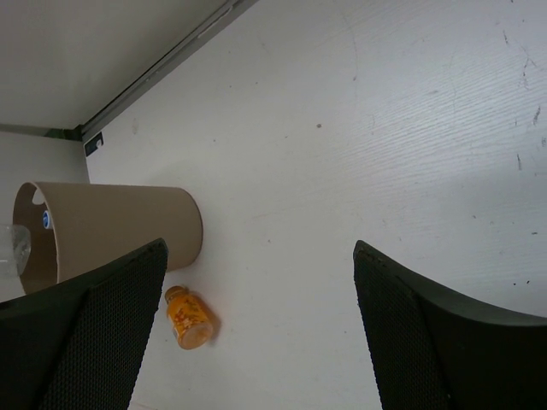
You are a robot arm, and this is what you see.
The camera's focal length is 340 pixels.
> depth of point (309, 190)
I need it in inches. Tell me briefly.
18.4 in or so.
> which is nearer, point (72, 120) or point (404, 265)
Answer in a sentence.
Pretty sure it's point (404, 265).
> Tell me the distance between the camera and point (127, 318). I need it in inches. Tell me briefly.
4.3 in.
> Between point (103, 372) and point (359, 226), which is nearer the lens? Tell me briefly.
point (103, 372)
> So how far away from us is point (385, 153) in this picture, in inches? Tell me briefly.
About 15.7 in from the camera.
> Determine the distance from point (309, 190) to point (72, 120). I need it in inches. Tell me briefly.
Just about 29.0 in.
